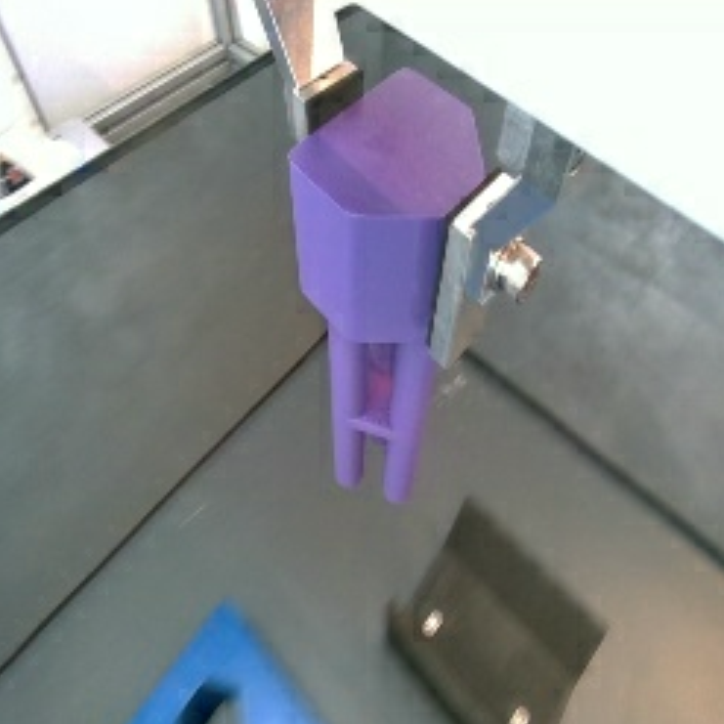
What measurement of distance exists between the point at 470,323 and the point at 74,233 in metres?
0.369

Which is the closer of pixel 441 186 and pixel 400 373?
pixel 441 186

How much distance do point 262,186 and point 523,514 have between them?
1.125ft

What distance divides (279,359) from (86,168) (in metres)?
0.212

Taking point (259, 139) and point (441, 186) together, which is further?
point (259, 139)

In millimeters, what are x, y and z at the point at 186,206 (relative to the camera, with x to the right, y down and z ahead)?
(-164, -109, 425)

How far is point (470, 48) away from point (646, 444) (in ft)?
1.323

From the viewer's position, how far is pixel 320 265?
0.144 m

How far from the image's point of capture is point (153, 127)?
1.344ft

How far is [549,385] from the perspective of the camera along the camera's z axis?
442mm

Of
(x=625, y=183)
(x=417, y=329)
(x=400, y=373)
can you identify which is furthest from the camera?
(x=625, y=183)

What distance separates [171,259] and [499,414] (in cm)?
33.2

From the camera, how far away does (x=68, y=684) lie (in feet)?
1.143

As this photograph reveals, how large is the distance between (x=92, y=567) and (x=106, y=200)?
0.771 feet

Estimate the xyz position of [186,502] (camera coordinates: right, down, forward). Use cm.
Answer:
(-16.2, 9.7, 41.9)

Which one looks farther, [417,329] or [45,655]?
[45,655]

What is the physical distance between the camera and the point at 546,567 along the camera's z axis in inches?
15.08

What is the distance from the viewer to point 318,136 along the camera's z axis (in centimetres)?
13.2

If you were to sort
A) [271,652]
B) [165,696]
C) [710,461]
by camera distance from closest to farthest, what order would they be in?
[165,696] < [271,652] < [710,461]

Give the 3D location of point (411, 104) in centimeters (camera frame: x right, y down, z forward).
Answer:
(1.6, -6.3, 15.0)

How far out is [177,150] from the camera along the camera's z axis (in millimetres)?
420

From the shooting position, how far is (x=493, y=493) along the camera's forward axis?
0.416 m

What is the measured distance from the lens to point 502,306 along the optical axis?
1.530 ft
